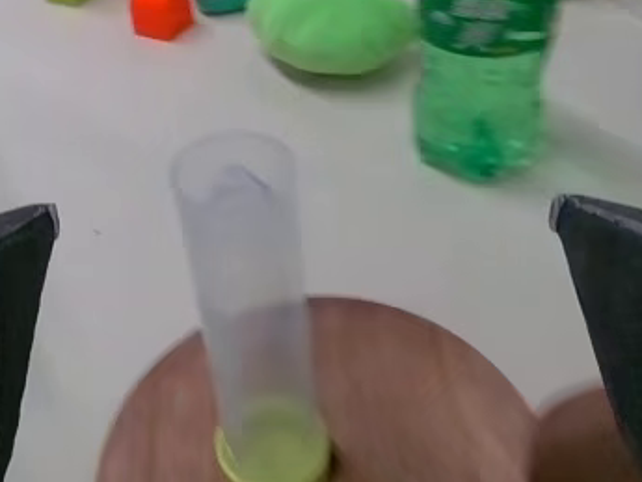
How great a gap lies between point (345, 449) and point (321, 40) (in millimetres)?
243

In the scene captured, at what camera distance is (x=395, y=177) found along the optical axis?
0.371 metres

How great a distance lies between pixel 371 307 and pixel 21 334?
0.675 ft

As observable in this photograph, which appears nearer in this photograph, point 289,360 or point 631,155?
point 289,360

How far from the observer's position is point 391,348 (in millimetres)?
270

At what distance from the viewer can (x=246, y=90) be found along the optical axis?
444 mm

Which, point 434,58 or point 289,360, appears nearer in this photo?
point 289,360

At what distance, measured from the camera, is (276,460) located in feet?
0.715

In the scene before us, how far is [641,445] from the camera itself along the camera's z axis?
8.9 cm

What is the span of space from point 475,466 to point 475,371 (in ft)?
0.116

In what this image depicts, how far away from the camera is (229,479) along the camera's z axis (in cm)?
22.9

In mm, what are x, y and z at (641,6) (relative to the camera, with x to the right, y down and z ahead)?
(214, -158, 503)

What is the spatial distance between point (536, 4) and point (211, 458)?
217 millimetres

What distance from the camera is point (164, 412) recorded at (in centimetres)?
25.1

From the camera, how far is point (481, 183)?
14.38 inches

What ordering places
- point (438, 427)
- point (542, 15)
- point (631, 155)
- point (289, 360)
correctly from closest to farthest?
point (289, 360), point (438, 427), point (542, 15), point (631, 155)

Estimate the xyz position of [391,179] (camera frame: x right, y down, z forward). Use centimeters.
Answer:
(3.4, -3.1, 37.0)

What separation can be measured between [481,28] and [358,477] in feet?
0.605

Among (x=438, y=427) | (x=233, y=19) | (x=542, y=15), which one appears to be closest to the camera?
(x=438, y=427)

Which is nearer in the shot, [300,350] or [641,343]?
[641,343]

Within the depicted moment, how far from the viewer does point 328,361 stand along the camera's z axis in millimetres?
266

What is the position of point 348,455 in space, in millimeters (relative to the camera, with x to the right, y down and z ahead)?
(8, 66, 240)

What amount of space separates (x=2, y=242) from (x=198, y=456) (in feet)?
0.572
